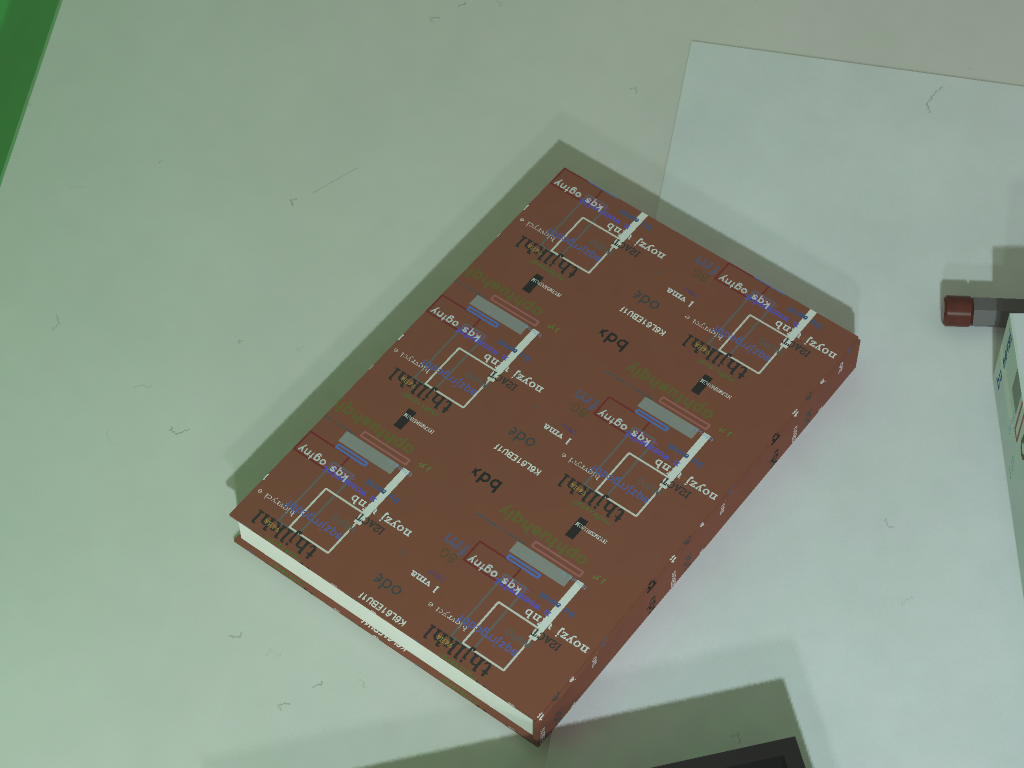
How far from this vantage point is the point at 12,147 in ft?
3.017

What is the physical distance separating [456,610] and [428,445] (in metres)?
0.062

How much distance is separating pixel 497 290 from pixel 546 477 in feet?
0.250

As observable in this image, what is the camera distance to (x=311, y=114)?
3.042 feet

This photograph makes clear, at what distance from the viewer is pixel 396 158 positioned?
91.5 centimetres

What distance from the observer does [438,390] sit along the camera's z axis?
836 mm

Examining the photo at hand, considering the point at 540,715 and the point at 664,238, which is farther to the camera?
the point at 664,238

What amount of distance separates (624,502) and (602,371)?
0.168 ft

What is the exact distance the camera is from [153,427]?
849mm

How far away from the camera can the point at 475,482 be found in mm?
816

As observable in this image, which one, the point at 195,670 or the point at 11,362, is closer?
the point at 195,670

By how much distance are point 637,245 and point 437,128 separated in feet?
0.322

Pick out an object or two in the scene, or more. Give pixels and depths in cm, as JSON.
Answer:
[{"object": "book", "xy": [546, 451], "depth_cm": 82.2}]

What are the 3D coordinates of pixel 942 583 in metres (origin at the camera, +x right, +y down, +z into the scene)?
(0.136, 0.063, 0.813)

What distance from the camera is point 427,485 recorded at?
2.674ft

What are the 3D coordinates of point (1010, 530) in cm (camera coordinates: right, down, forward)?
(16.0, 4.7, 82.4)

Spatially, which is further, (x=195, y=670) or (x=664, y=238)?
(x=664, y=238)

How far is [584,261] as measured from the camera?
866 millimetres
